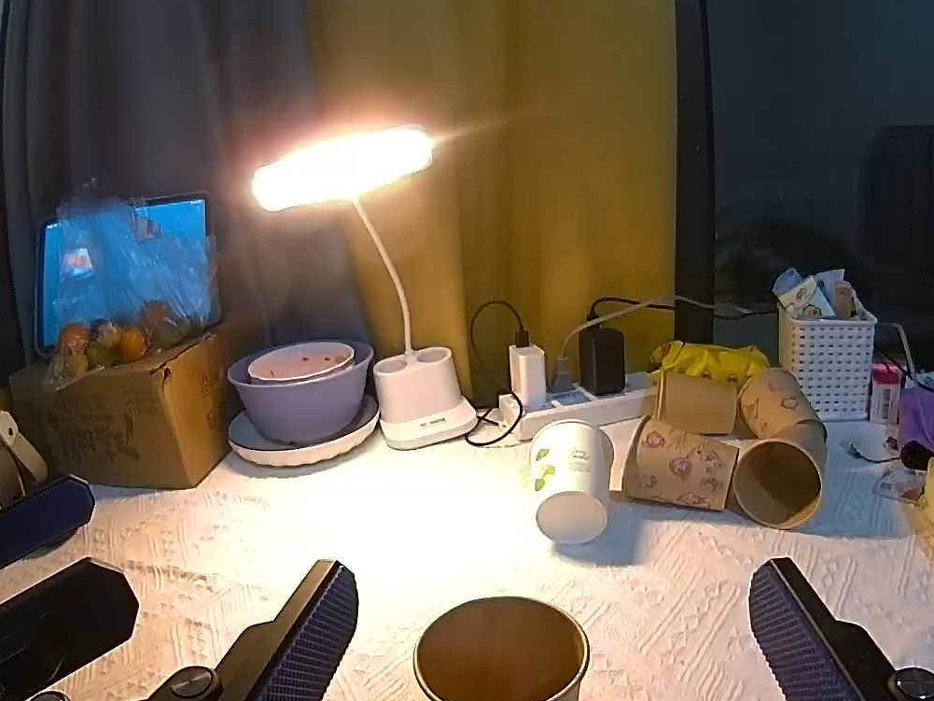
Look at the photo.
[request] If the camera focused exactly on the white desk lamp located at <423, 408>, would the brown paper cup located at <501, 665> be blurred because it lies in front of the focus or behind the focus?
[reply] In front of the focus
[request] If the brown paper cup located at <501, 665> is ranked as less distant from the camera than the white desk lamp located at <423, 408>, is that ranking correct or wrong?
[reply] Correct
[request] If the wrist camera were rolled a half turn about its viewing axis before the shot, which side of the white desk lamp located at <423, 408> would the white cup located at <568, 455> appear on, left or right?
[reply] Left
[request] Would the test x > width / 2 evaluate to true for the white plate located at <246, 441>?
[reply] No
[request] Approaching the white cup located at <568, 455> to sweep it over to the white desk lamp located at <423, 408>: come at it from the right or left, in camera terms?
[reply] Right
